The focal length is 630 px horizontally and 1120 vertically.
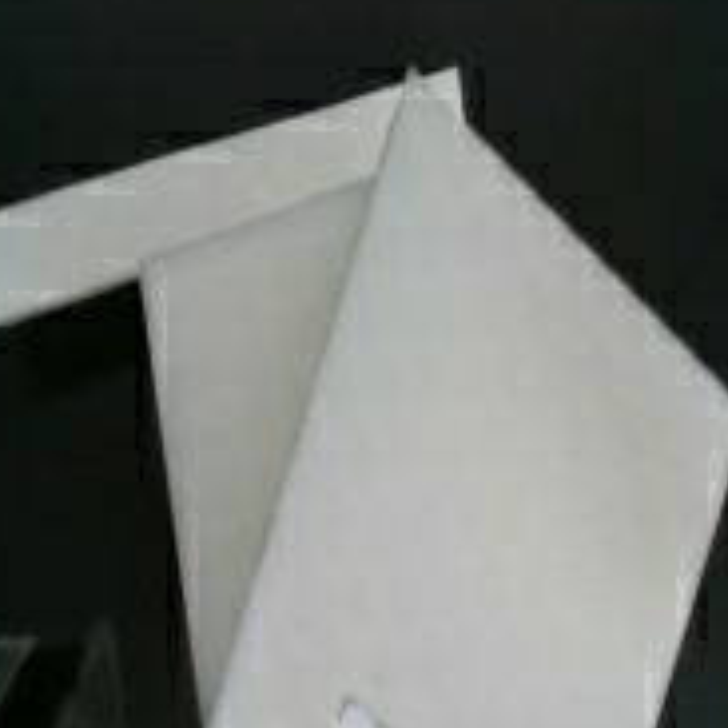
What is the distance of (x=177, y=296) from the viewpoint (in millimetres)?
115

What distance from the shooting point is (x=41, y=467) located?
0.245 meters

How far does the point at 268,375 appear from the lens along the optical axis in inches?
4.61

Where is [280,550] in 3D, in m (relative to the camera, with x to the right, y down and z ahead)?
(-0.012, 0.015, 0.089)

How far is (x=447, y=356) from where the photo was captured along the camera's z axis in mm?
90

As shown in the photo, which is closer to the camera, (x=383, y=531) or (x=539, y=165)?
(x=383, y=531)

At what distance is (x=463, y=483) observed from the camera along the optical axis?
0.091m

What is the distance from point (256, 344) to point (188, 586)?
0.028 meters

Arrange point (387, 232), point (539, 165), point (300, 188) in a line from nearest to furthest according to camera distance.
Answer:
point (387, 232)
point (300, 188)
point (539, 165)

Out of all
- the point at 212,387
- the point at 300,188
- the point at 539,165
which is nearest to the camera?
the point at 212,387

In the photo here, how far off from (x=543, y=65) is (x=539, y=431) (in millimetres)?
192

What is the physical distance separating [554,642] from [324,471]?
3.7 cm

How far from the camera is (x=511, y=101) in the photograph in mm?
259

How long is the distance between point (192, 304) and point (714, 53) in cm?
25.0

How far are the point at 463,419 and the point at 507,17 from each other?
193mm

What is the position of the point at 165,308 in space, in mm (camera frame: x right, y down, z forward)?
(-35, -6, 114)

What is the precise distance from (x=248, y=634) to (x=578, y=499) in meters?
0.049

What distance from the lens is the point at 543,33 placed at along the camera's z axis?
25.9 cm

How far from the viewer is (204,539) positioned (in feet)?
0.383

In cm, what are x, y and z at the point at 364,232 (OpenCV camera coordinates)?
(0.0, -1.1, 8.9)

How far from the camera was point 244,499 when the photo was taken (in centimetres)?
11.7

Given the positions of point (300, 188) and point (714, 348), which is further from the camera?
point (714, 348)

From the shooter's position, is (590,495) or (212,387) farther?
(212,387)
